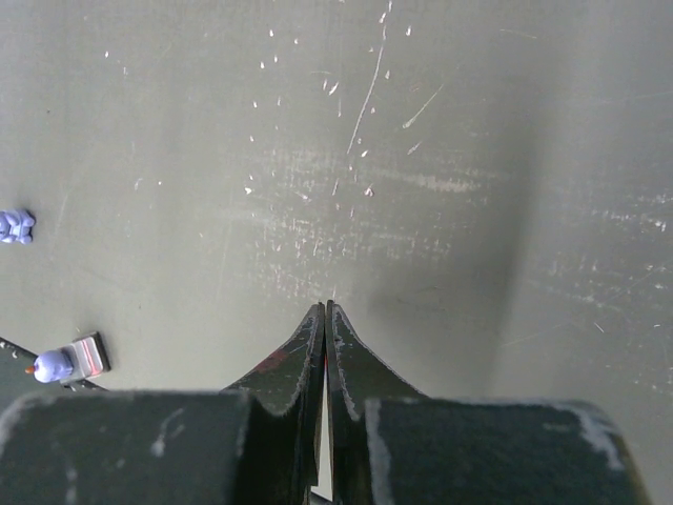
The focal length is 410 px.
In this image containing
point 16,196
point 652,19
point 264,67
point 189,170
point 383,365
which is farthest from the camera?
point 16,196

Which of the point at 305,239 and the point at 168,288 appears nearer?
the point at 305,239

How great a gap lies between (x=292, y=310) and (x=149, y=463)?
151 mm

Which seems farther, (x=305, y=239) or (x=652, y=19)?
(x=305, y=239)

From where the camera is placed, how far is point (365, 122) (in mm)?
154

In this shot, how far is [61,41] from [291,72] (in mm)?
151

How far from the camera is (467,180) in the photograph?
141mm

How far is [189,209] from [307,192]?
0.217 feet

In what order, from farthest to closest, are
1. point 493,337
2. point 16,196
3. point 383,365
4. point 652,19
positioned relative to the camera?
point 16,196 > point 493,337 > point 652,19 > point 383,365

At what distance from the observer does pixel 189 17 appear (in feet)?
0.597

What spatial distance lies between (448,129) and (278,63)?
0.075 metres

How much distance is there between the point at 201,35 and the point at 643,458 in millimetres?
231

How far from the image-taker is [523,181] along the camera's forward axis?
13.3 centimetres

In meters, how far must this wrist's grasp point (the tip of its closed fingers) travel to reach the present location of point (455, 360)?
0.051

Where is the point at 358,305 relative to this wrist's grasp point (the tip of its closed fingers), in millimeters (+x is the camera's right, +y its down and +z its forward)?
(12, 0, 17)

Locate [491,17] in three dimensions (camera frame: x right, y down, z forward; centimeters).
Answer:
(5.0, -7.6, 13.0)

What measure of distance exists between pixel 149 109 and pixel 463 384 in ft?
0.621

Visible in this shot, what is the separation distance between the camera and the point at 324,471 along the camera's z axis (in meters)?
0.086

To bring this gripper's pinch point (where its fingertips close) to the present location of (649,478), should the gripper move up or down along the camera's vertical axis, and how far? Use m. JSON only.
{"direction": "down", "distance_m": 0.050}

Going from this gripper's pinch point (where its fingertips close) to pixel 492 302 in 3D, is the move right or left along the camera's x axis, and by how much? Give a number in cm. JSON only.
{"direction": "right", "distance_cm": 5.8}

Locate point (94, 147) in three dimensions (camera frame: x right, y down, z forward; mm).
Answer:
(-133, -59, 223)

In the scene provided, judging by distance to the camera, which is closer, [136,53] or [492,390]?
[492,390]

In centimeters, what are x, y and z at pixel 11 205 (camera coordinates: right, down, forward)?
(-21.4, -3.3, 26.8)

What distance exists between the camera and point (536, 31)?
0.125m

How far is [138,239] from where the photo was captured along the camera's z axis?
0.218 metres

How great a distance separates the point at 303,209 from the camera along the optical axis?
0.171m

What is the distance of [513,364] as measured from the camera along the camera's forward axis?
143 millimetres
